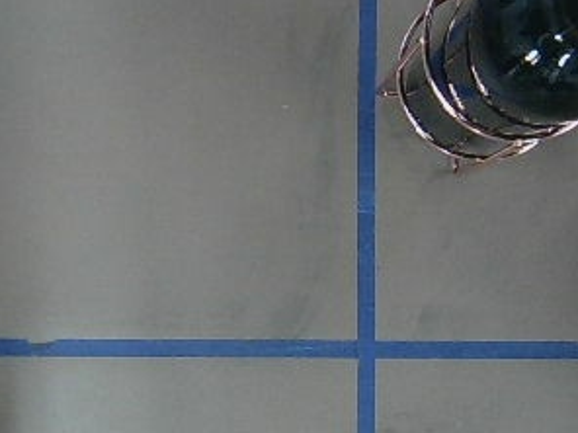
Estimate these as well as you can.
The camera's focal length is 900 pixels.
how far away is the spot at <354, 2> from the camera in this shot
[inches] 20.6 inches.
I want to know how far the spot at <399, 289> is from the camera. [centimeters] 51.1 centimeters.
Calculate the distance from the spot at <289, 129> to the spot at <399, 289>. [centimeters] 10.9 centimeters.
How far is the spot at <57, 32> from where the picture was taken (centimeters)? 51.2 centimeters.
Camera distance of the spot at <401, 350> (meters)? 0.508 meters.
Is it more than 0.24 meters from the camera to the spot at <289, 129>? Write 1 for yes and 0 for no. 1
